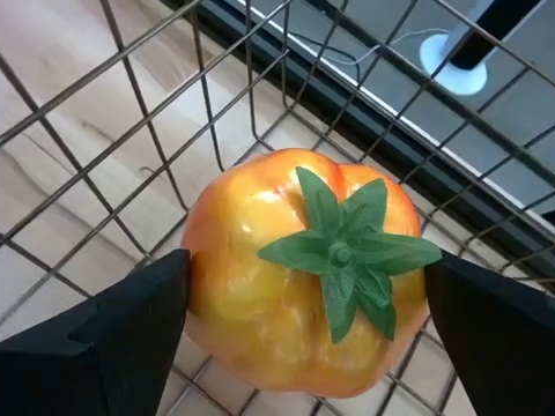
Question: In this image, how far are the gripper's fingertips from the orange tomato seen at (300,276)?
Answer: About 1.3 centimeters straight-line.

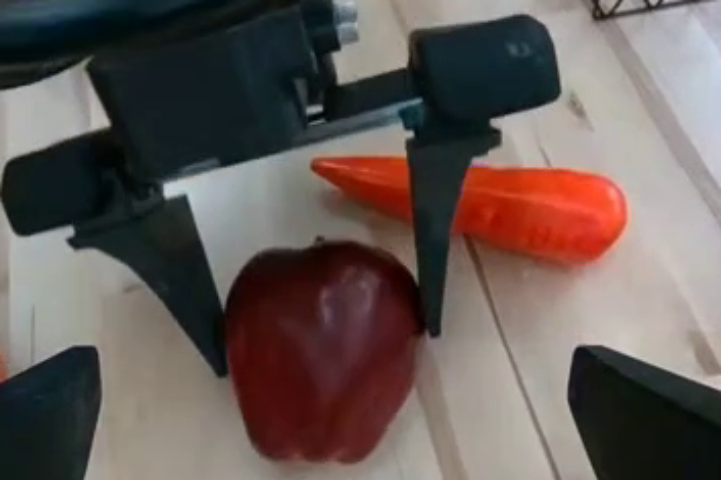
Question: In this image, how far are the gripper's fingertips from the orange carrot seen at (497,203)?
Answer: About 21.1 centimeters straight-line.

